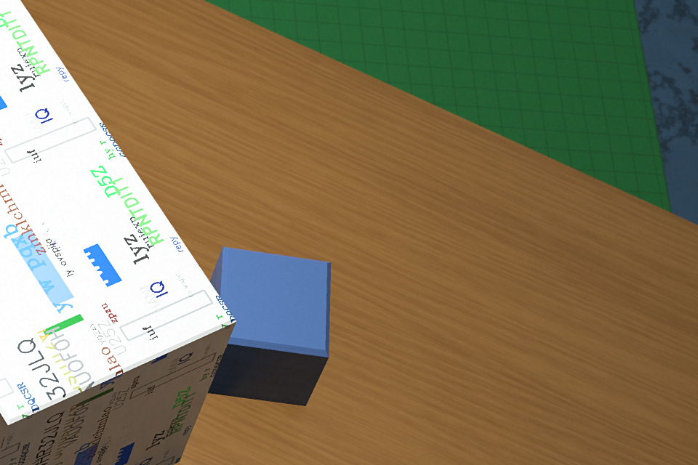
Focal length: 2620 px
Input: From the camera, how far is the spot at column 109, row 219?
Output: Approximately 64.9 centimeters
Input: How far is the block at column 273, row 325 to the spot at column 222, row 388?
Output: Approximately 2.7 centimeters
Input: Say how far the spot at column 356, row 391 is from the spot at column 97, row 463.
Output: Approximately 9.2 centimeters
